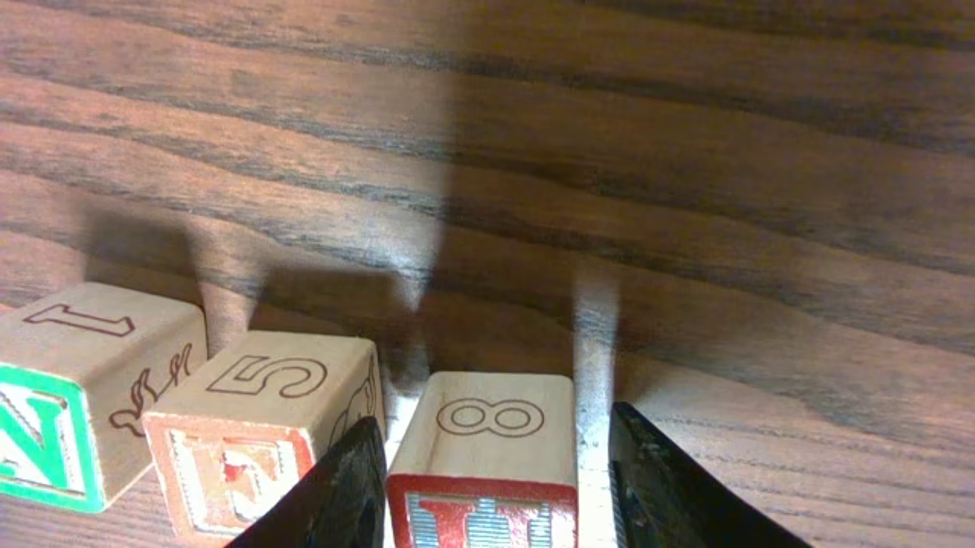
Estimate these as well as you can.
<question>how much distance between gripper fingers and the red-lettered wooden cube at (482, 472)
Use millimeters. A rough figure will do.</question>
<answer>The red-lettered wooden cube at (482, 472) is 19 millimetres away.</answer>
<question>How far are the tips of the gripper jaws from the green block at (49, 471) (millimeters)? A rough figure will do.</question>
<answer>77 millimetres, roughly.</answer>
